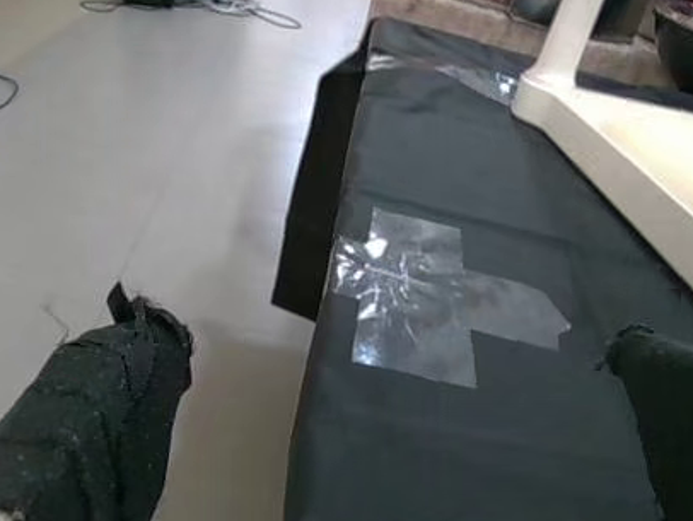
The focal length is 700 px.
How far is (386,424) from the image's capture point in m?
0.26

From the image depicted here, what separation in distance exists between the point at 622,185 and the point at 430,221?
7.47 inches

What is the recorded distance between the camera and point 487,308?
351mm

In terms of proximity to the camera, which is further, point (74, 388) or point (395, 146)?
point (395, 146)

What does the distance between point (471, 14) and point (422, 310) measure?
982 millimetres

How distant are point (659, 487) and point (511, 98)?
26.18 inches

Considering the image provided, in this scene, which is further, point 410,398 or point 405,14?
point 405,14

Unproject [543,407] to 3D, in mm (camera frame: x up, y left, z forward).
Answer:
(-63, -84, 293)

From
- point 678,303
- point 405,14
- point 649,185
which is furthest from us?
point 405,14

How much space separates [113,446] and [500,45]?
1.25 metres

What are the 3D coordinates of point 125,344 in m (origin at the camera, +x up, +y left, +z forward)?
(-0.011, 0.028, 0.088)

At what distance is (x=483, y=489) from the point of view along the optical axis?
24.3 centimetres

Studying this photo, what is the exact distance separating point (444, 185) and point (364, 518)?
296mm

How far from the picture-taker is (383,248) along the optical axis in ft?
1.24

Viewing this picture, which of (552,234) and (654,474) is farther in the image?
(552,234)

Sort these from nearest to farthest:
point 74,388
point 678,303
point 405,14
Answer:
point 74,388 < point 678,303 < point 405,14

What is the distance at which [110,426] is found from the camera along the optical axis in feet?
0.25

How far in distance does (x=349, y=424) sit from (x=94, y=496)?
0.19 meters

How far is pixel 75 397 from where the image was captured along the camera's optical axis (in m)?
0.07

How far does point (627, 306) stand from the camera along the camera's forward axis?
1.285ft

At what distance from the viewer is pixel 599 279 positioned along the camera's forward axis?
413 millimetres

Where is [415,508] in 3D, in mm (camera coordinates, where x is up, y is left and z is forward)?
(-82, -23, 228)

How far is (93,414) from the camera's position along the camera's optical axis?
73mm
